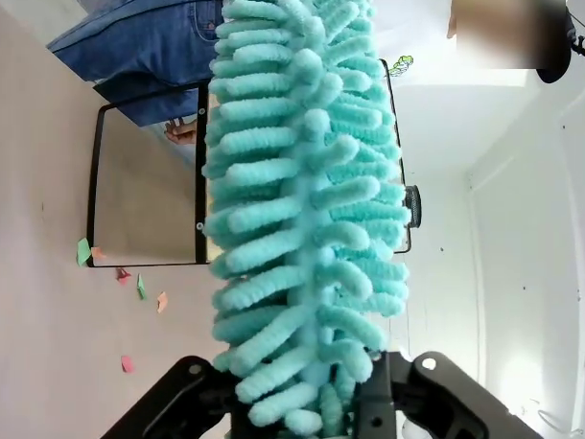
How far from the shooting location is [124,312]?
42.4 cm

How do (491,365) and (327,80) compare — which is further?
(491,365)

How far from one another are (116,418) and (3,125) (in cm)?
37.3

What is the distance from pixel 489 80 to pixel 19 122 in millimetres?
2478

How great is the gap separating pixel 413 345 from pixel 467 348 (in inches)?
23.63

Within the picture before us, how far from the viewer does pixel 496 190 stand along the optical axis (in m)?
2.826

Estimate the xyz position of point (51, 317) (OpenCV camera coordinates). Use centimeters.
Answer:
(-25.1, 10.2, 29.0)

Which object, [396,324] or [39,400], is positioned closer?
[39,400]

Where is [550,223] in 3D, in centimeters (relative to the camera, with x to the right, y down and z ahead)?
(183.1, 2.7, 198.3)

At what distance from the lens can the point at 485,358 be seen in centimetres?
301.6

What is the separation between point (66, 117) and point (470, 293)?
12.304 feet

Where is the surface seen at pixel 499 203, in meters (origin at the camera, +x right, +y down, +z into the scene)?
(1.897, -0.148, 2.803)

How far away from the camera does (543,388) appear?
1.931 m

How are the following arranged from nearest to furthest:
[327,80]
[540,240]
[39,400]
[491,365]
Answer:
[327,80], [39,400], [540,240], [491,365]

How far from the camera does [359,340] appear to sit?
92mm

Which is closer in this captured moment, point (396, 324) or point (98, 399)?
point (98, 399)

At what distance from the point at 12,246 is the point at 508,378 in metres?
3.472

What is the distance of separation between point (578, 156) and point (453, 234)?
1.932 meters

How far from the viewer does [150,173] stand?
0.525 meters

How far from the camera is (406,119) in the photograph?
8.201 ft

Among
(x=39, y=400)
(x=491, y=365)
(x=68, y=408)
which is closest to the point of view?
(x=39, y=400)

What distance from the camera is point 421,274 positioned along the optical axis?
3430 millimetres

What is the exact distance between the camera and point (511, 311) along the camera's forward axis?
2569mm
